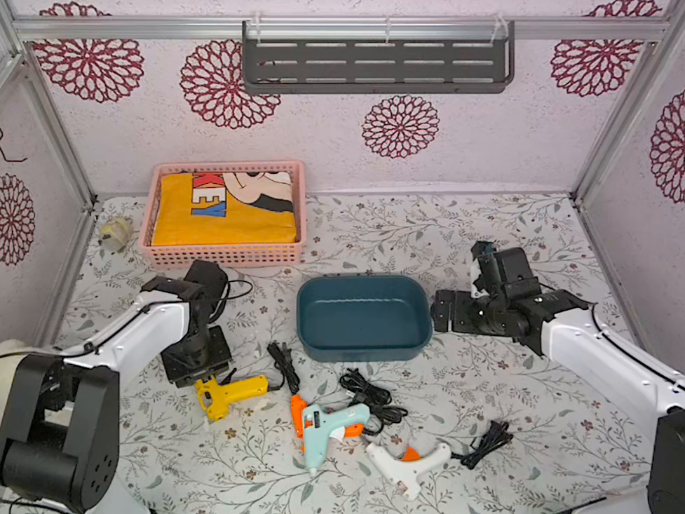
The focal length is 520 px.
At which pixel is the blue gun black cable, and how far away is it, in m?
(378, 402), 0.891 m
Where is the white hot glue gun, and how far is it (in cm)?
(404, 473), 82.7 cm
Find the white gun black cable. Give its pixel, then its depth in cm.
(497, 434), 86.8 cm
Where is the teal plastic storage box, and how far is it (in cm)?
(338, 318), 103.1 cm
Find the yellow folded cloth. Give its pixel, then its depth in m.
(240, 207), 1.132 m
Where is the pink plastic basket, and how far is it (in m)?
(263, 254), 1.075 m
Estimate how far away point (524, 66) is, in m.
1.043
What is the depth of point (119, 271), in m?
1.104
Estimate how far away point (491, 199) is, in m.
1.241
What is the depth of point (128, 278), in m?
1.094
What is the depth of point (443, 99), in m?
1.113
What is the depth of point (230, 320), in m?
1.026
